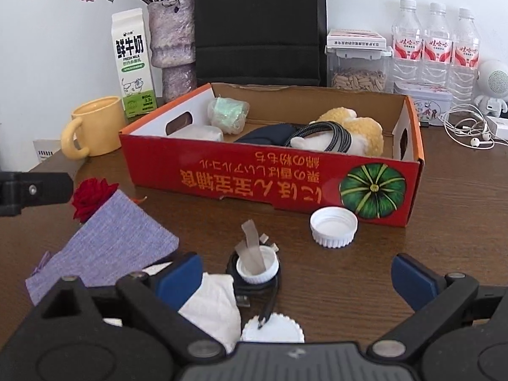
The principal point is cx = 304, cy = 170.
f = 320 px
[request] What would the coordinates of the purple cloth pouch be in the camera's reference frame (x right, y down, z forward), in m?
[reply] (-0.175, 0.060, 0.239)
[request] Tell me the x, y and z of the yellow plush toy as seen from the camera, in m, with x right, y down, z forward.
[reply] (0.070, -0.061, 0.355)
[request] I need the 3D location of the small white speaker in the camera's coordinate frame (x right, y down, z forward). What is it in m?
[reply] (0.393, -0.196, 0.521)
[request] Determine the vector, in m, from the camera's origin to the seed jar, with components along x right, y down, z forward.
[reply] (0.104, -0.204, 0.529)
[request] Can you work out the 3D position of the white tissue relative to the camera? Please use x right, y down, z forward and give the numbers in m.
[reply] (-0.056, 0.083, 0.190)
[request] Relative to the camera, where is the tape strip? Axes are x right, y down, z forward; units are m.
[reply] (-0.031, 0.059, 0.220)
